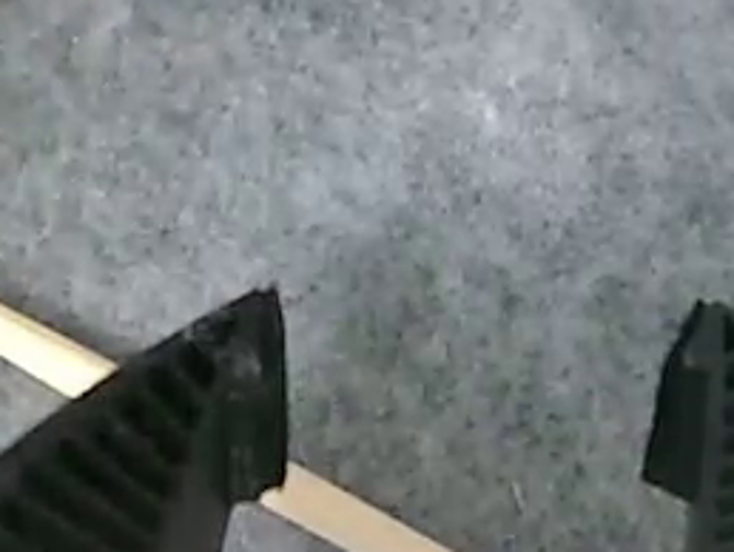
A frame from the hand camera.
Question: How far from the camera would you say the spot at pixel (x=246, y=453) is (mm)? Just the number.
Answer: 121

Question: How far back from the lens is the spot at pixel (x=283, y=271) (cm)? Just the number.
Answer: 15.2

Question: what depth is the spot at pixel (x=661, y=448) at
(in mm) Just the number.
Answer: 124

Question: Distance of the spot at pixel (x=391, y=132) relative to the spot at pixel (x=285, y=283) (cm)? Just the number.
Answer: 2.2

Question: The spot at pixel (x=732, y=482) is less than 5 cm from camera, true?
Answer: No

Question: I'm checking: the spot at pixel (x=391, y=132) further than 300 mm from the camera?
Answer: No

